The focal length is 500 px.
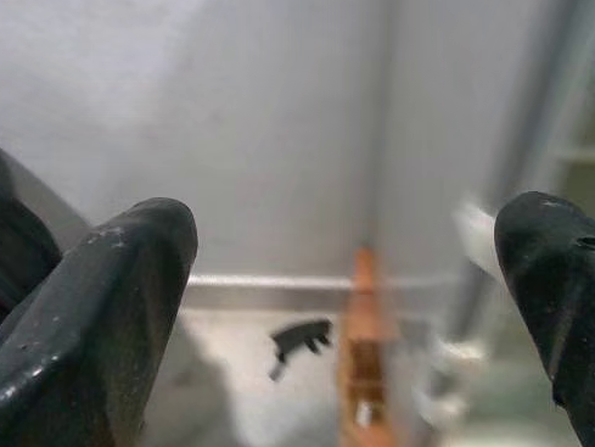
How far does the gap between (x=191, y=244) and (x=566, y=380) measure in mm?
71

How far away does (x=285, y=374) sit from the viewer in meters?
0.928

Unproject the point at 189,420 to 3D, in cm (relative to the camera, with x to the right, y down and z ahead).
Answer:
(-19.0, 34.6, 88.5)

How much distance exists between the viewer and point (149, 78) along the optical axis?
724mm

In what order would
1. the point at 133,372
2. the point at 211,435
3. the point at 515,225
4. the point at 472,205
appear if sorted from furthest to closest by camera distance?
the point at 211,435 > the point at 472,205 > the point at 515,225 > the point at 133,372

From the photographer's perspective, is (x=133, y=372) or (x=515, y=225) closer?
(x=133, y=372)

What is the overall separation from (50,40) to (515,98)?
68.5cm

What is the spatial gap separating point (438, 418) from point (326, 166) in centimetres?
47.6

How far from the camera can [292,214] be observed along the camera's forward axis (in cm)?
88.3

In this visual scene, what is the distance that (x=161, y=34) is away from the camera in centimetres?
67.7

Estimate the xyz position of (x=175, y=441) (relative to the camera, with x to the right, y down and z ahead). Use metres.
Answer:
(-0.208, 0.374, 0.867)

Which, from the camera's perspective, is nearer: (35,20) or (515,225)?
(515,225)

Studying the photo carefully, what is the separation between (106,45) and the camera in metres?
0.692

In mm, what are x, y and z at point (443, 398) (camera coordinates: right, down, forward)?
(121, 145, 406)

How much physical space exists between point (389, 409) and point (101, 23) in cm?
64.3

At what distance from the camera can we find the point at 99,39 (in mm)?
687

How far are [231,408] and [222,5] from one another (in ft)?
2.196

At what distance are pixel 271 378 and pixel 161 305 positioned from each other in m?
0.885

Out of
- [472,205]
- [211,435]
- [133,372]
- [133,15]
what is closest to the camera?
[133,372]

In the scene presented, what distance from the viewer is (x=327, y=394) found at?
90.2cm

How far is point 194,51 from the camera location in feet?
2.264

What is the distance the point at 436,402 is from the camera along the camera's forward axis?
412 mm
